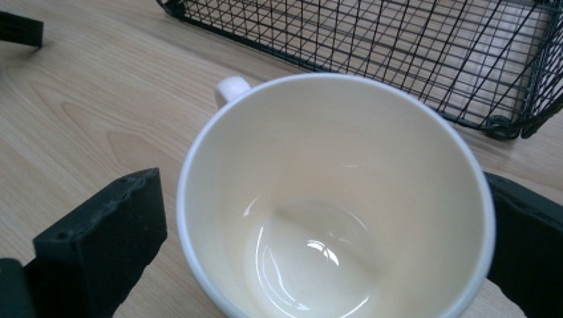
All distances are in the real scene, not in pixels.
Determine the distance from the spot at pixel [311, 49] to the spot at pixel [367, 127]. Reply in plain English. Answer: 16.1 cm or so.
Say the depth of the basket seen at [399, 45]. Reply in plain English. Answer: It's 23.5 cm away.
What's the depth to the spot at pixel [170, 69]? Reply in plain English. Answer: About 24.4 cm.
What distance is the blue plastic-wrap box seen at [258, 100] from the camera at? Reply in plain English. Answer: This image doesn't seem to have a blue plastic-wrap box in it.
How far off is the cup seen at [332, 204] from whoever took this picture? Reply in plain English. Answer: About 13.4 cm from the camera.
